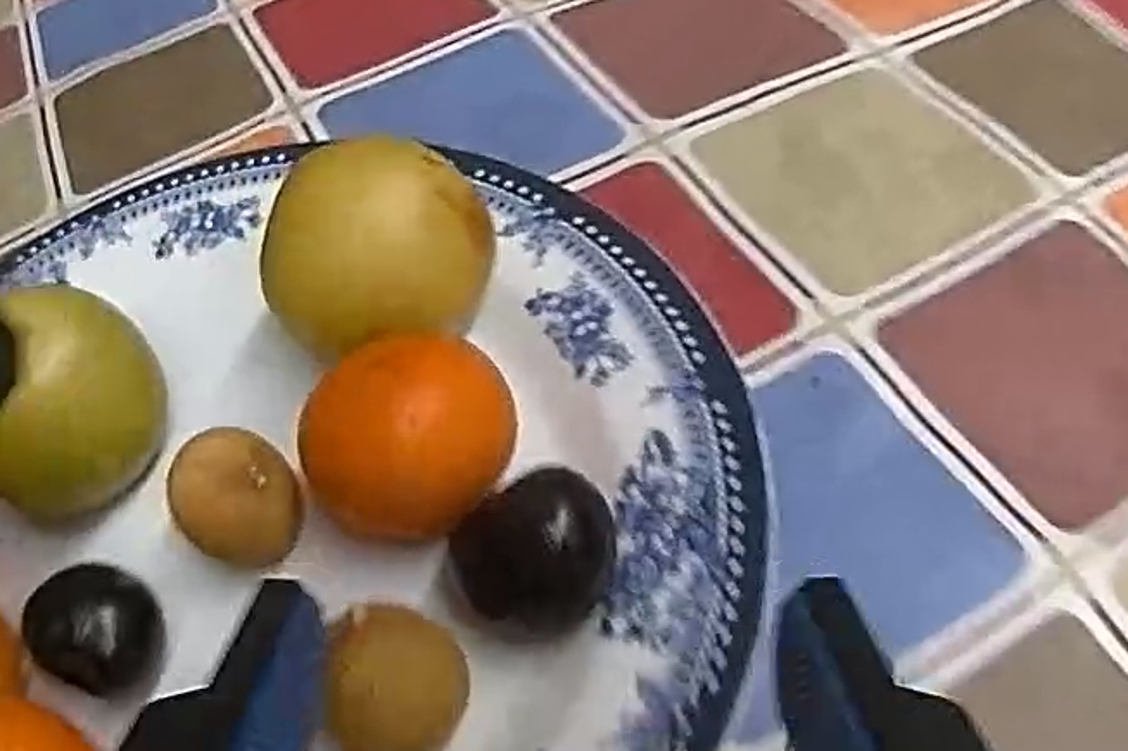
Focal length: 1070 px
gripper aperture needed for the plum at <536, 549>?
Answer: 1 inch
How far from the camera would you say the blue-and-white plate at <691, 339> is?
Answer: 8 inches
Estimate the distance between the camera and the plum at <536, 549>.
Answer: 7 inches
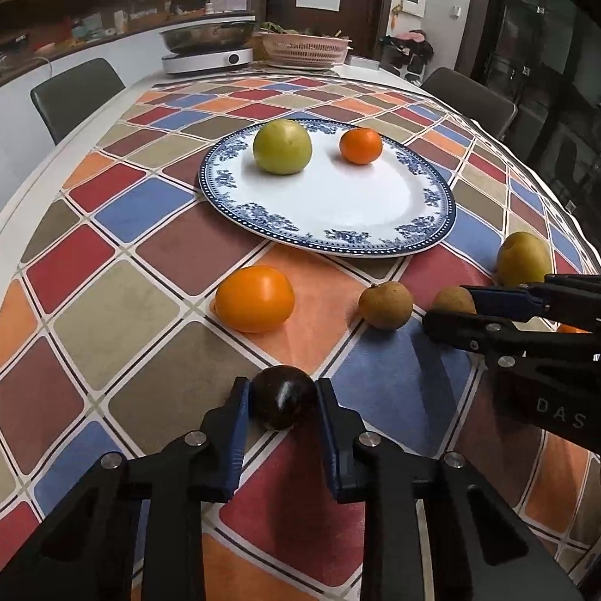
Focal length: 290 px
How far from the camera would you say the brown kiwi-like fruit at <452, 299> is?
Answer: 5 inches
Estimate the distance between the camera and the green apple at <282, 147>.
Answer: 8 inches
